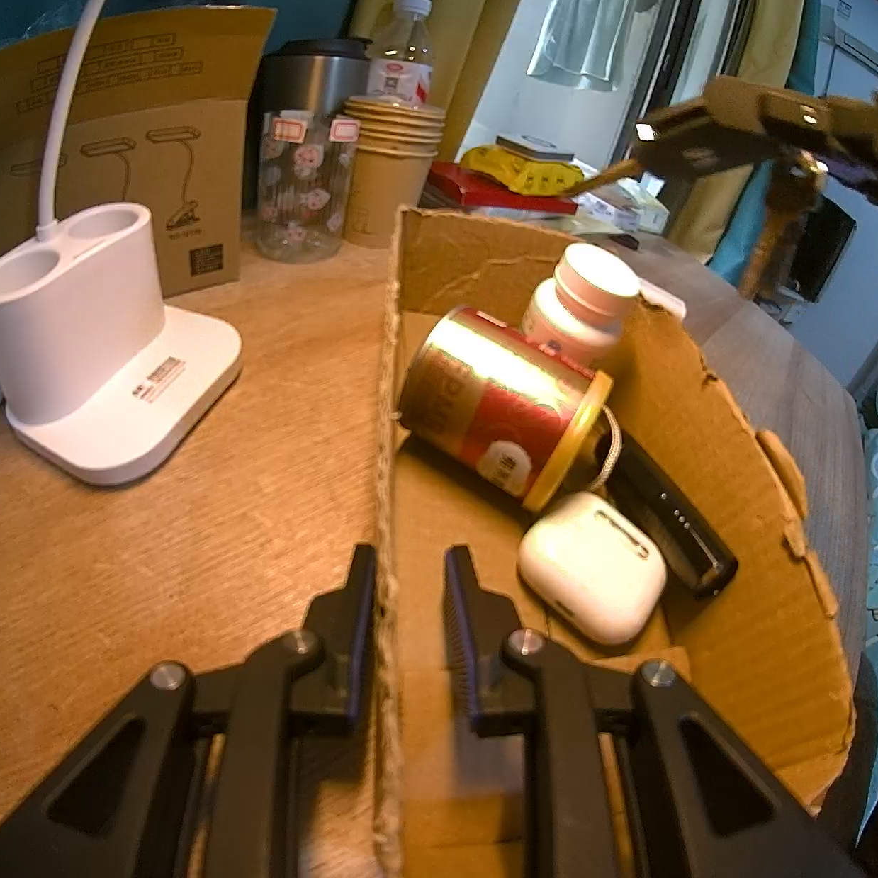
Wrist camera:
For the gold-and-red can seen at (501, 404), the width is 2.4 inches.
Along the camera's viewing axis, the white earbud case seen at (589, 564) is 5.0 inches out.
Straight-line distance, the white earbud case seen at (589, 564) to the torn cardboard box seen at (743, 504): 2.4 inches.
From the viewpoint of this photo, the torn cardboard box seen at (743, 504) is 4.5 inches away.
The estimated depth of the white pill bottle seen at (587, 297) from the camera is 5.8 inches.
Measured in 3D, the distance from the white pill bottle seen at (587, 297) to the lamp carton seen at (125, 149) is 9.0 inches.
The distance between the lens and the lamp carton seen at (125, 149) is 5.7 inches.
